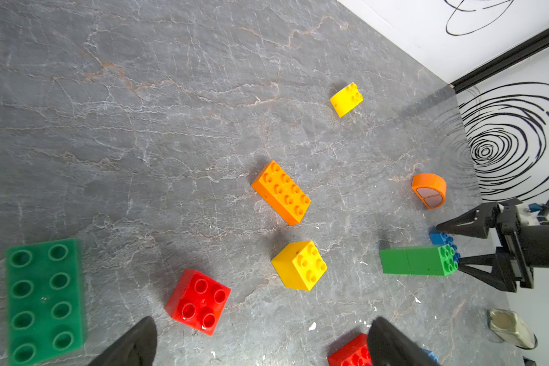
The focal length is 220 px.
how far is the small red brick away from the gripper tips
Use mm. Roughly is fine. ~74 mm
